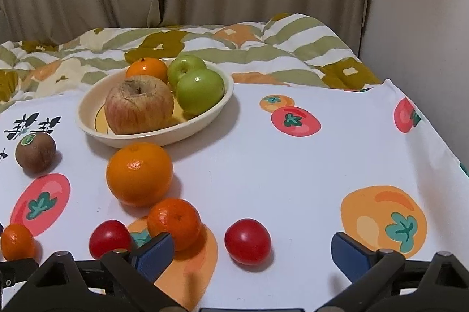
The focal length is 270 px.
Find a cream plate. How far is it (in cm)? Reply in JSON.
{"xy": [91, 119], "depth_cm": 29.3}
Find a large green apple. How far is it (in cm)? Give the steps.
Position in the image: (201, 87)
Opposite edges: (178, 103), (220, 76)
Span in pixels = sqrt((220 - 178)^2 + (103 - 76)^2) = 50 px
Real span: about 5.6 cm
Distance = focal length * real span / span in pixels = 270 * 5.6 / 50 = 30.2 cm
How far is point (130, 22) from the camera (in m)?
1.10
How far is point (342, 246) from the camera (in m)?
0.12
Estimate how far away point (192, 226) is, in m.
0.19
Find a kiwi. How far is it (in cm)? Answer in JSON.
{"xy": [37, 147], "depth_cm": 22.7}
